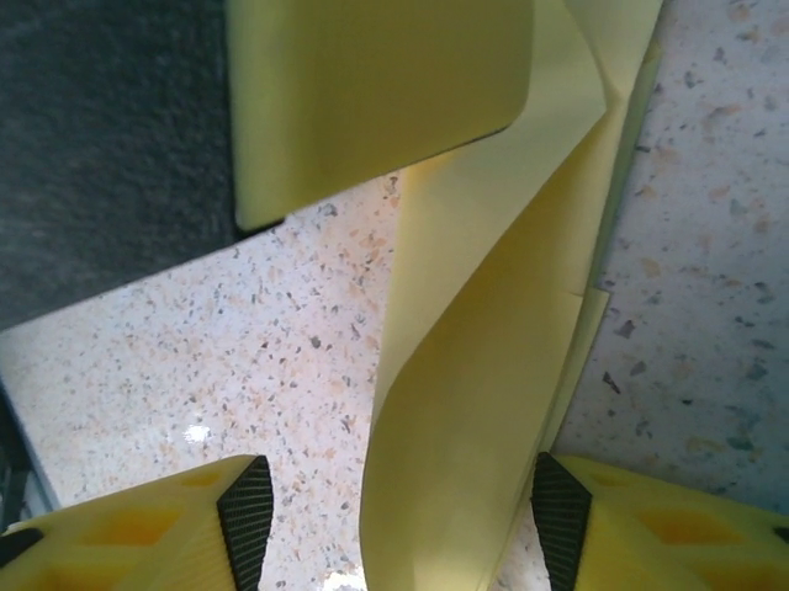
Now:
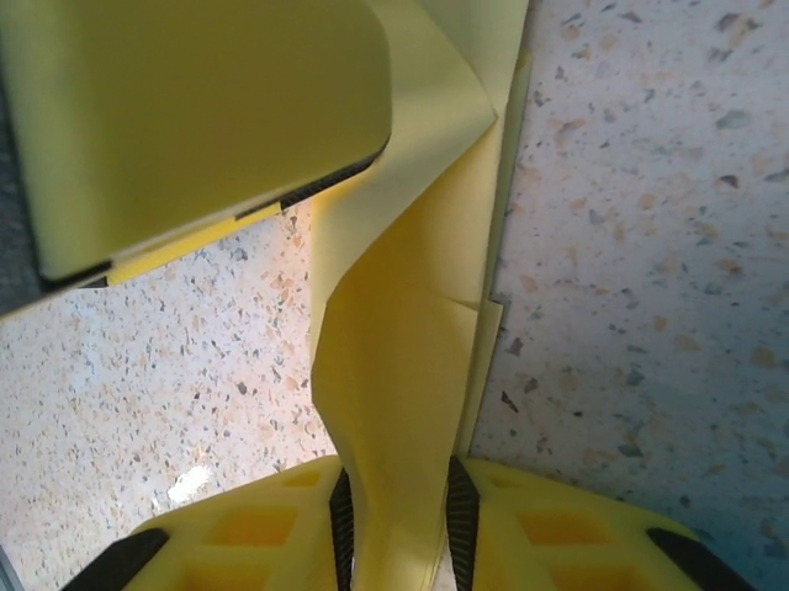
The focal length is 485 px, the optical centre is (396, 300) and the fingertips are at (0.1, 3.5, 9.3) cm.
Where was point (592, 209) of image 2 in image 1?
[734, 199]
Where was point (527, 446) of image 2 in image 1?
[625, 428]
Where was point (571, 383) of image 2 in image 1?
[683, 370]
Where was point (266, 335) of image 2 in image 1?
[349, 292]
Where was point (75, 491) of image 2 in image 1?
[124, 424]
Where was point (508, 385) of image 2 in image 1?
[612, 366]
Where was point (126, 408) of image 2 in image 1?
[186, 349]
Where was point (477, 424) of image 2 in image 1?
[572, 401]
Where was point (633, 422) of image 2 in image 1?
[747, 416]
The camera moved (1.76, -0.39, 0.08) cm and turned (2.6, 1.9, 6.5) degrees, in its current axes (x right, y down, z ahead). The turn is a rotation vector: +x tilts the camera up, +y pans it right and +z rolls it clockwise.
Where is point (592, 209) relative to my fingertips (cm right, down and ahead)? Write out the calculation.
Match in image 1: (734, 199)
Lens distortion: small
With the camera's turn undone = (734, 199) rotated by (-2.6, -1.9, -6.5) degrees = (696, 188)
Shift in x = 696 - 592 = 104 px
Pixels from centre = 696 - 396 = 300 px
Depth = (focal length × move right - pixels from centre × move ahead) / shift = (485 × 1.76 - 300 × 0.08) / 104 = (853.6 - 24) / 104 = 829.6 / 104 = 8.0 cm
Right of the camera = (x - centre x) × depth / focal length = (592 - 396) × 8.0 / 485 = 3.2 cm
Down from the camera = (y - centre y) × depth / focal length = (209 - 300) × 8.0 / 485 = -1.5 cm
From the fingertips = (right, down, depth) - fingertips = (3.2, -1.5, 8.0) - (0.1, 3.5, 9.3) = (3.1, -5.0, -1.3) cm
Between the fingers? no
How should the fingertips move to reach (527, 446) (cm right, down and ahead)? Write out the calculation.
Match in image 1: (625, 428)
Lens distortion: small
With the camera's turn undone = (625, 428) rotated by (-2.6, -1.9, -6.5) degrees = (622, 424)
Shift in x = 622 - 527 = 95 px
Pixels from centre = 622 - 396 = 226 px
Depth = (focal length × move right - pixels from centre × move ahead) / shift = (485 × 1.76 - 226 × 0.08) / 95 = (853.6 - 18.08) / 95 = 835.52 / 95 = 8.8 cm
Right of the camera = (x - centre x) × depth / focal length = (527 - 396) × 8.8 / 485 = 2.4 cm
Down from the camera = (y - centre y) × depth / focal length = (446 - 300) × 8.8 / 485 = 2.6 cm
From the fingertips = (right, down, depth) - fingertips = (2.4, 2.6, 8.8) - (0.1, 3.5, 9.3) = (2.3, -0.9, -0.5) cm
Between the fingers? maybe
